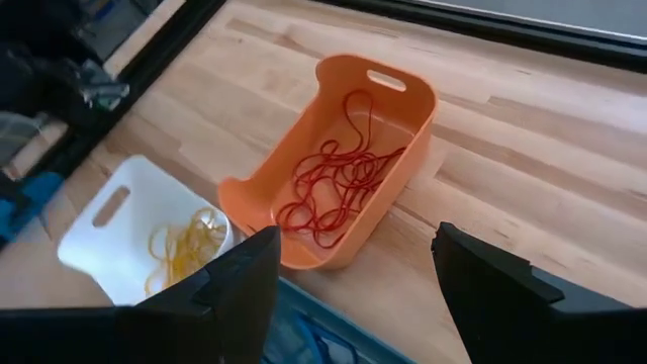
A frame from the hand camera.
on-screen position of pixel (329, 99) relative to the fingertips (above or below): above
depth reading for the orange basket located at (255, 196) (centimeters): 35.9
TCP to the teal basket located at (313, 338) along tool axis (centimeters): 14.0
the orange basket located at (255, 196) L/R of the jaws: left
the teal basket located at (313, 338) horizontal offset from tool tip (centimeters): 2.7 to the left
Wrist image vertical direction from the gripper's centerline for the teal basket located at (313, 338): down
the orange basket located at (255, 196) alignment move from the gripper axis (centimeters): 9.3 to the left and 8.5 down
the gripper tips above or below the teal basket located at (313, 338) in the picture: above
